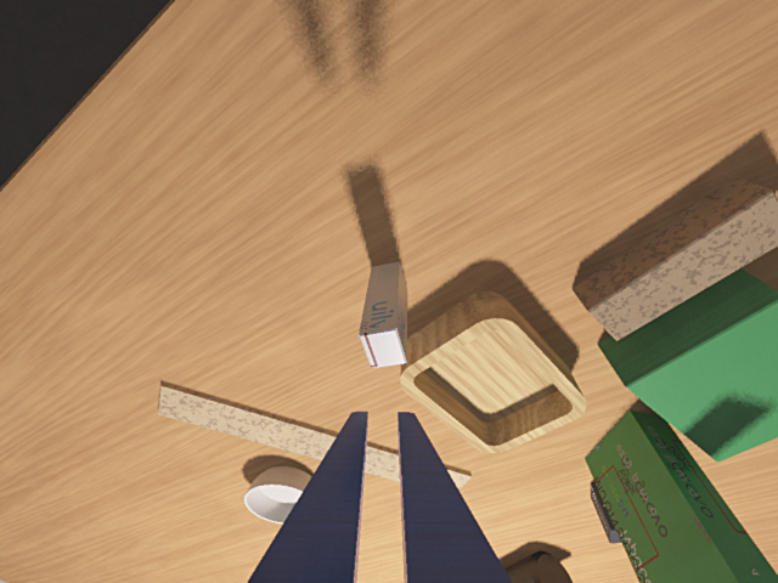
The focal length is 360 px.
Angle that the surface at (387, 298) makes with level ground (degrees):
90 deg
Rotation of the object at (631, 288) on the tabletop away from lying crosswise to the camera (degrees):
48 deg
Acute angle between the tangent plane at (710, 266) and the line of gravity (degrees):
90 deg
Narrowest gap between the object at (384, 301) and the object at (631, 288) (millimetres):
91 millimetres
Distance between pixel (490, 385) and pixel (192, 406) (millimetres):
215 millimetres
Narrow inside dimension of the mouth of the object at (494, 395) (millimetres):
61 millimetres
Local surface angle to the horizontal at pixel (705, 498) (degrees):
90 deg
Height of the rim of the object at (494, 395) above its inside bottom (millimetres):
18 millimetres
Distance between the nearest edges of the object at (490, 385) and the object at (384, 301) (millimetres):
26 millimetres
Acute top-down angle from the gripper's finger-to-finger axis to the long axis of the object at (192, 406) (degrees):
21 deg
